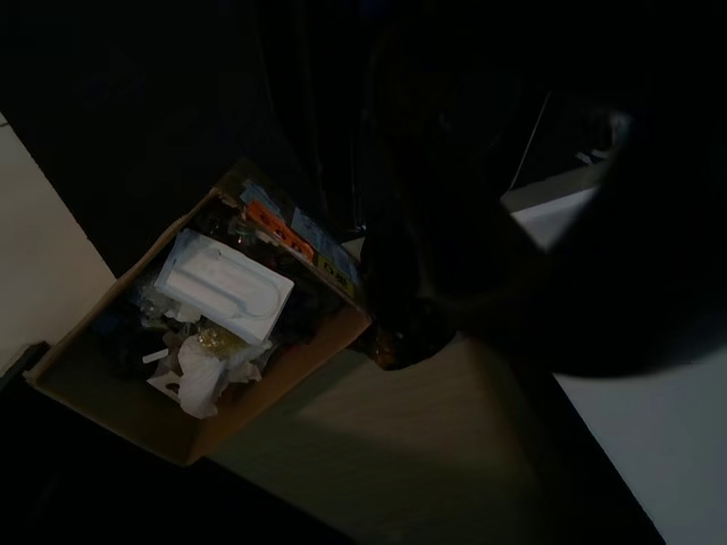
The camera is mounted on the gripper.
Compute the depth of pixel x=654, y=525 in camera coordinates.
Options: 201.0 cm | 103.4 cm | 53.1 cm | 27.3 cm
27.3 cm
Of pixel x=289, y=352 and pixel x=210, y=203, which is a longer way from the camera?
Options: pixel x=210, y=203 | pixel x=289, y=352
pixel x=289, y=352
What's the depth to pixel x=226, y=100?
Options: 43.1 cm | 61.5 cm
61.5 cm
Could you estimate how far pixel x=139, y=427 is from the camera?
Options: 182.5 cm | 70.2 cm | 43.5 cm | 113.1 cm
70.2 cm
